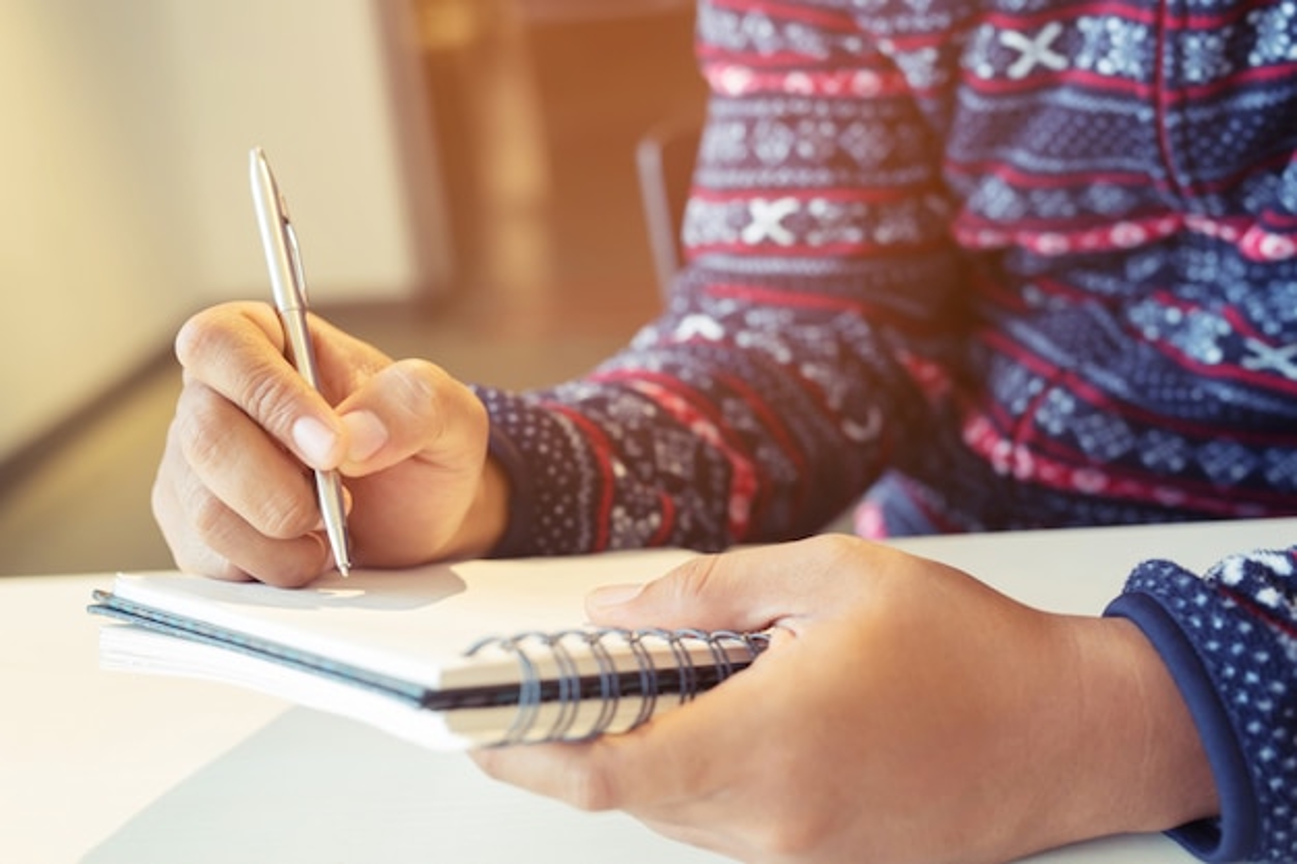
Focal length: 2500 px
viewer distance to pixel column 1094, row 678 (centimetres):
67.3
depth to the silver pen seen at column 295, row 330 (centimetres):
76.4
the silver pen seen at column 295, row 330 to the spiral notebook seen at column 425, row 645 straight line (centimetres):
15.5
estimated 3D distance, pixel column 1119, row 448 to pixel column 1094, row 678 (centimetres):
28.2
